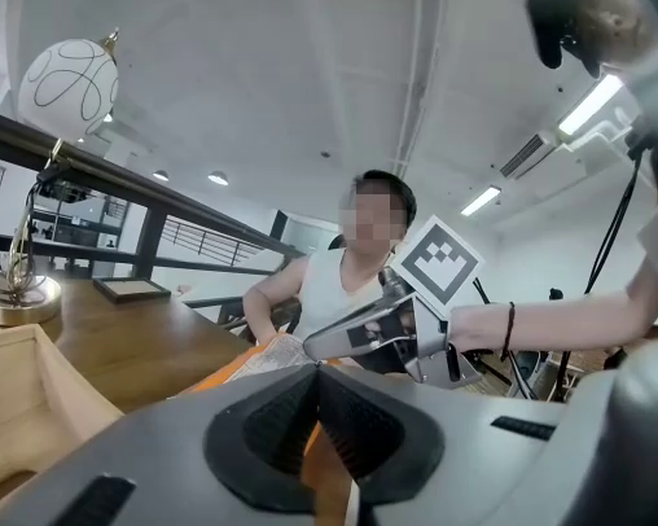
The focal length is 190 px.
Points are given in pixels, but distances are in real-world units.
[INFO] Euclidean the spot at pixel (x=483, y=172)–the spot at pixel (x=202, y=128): 5.77 m
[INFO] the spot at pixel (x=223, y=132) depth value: 3.54 m
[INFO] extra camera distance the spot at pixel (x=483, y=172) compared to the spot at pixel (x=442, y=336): 2.71 m
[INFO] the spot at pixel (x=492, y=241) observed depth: 4.20 m
